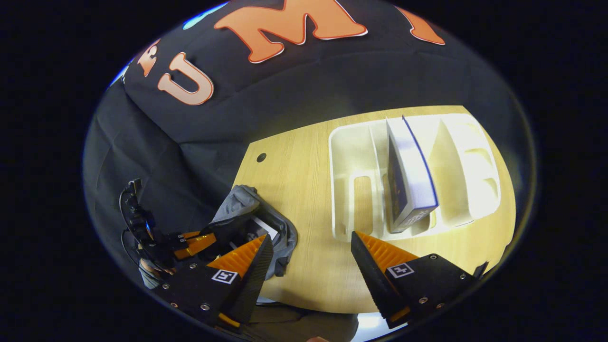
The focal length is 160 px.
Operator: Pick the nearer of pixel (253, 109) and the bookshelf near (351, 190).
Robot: the bookshelf near (351, 190)
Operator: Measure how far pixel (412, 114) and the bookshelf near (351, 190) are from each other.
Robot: 44.1 cm
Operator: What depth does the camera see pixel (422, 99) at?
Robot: 40.1 cm
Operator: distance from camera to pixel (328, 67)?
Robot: 36.7 cm
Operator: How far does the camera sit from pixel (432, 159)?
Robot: 30.2 cm
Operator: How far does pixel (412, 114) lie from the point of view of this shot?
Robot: 44.9 cm
